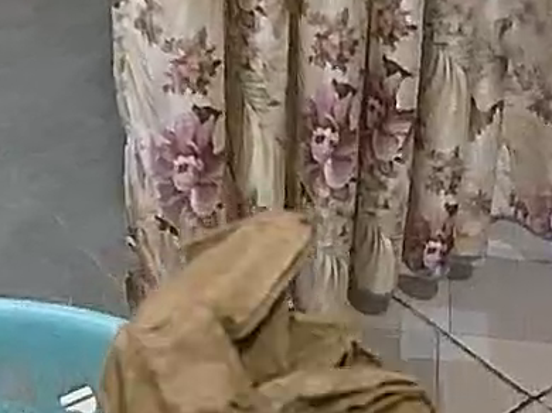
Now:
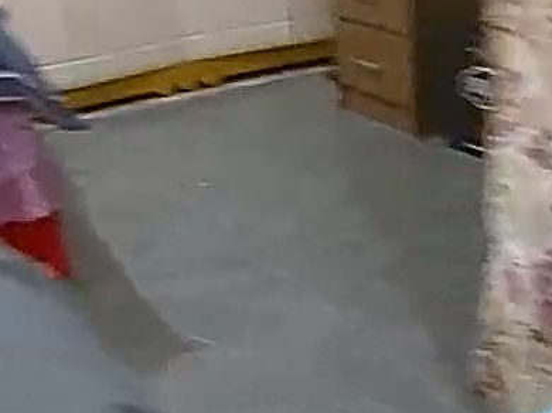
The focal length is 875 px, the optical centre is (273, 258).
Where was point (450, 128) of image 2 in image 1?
hidden
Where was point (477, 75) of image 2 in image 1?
out of view
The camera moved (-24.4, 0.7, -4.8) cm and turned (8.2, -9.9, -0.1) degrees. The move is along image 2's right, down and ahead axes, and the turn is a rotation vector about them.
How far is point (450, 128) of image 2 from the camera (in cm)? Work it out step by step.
Match in image 1: hidden, so can't triangulate
Depth by eye ≈ 216.3 cm
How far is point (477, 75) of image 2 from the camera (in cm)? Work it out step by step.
Match in image 1: out of view, so can't triangulate
Depth by eye ≈ 201.0 cm
